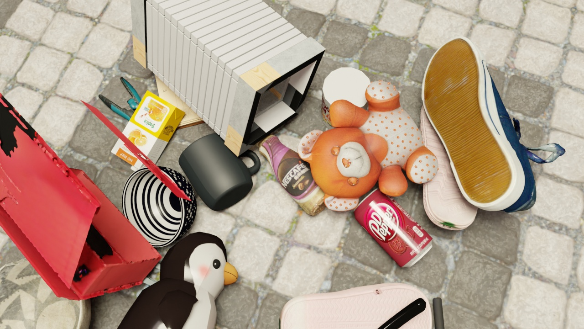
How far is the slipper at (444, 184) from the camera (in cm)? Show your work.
Opposite edges: (420, 115), (474, 219)
Physical span across the view ~ 18.3 cm
Span in the image = sqrt((474 - 420)**2 + (219 - 115)**2) = 117 px
Focal length ~ 420 px
Depth = focal length * physical span / span in the image = 420 * 18.3 / 117 = 65.7 cm
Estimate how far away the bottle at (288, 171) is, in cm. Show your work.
Opposite edges: (263, 139), (324, 208)
Physical span across the view ~ 14.6 cm
Span in the image = sqrt((324 - 263)**2 + (208 - 139)**2) = 92 px
Depth = focal length * physical span / span in the image = 420 * 14.6 / 92 = 66.7 cm
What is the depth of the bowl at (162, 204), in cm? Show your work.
Opposite edges: (160, 166), (160, 247)
Physical span across the view ~ 12.5 cm
Span in the image = 247 - 166 = 81 px
Depth = focal length * physical span / span in the image = 420 * 12.5 / 81 = 64.8 cm
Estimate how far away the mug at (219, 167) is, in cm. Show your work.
Opposite edges: (201, 137), (242, 199)
Physical span across the view ~ 11.7 cm
Span in the image = sqrt((242 - 201)**2 + (199 - 137)**2) = 74 px
Depth = focal length * physical span / span in the image = 420 * 11.7 / 74 = 66.4 cm
